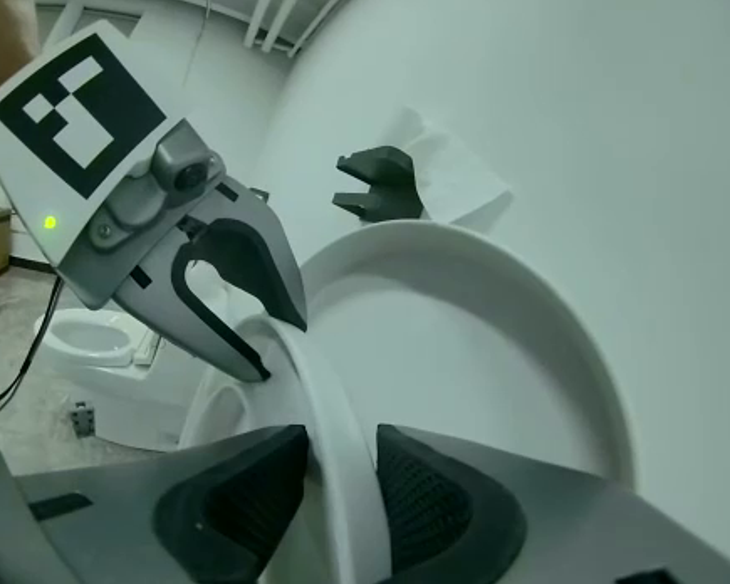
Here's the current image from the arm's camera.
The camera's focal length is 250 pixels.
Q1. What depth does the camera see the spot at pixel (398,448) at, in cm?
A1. about 8.1 cm

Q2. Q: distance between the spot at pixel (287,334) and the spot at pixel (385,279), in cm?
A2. about 8.5 cm

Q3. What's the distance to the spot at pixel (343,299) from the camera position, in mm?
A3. about 227 mm

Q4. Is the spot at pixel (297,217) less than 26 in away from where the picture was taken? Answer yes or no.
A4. no

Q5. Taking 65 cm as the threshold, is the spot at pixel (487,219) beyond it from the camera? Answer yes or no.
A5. no

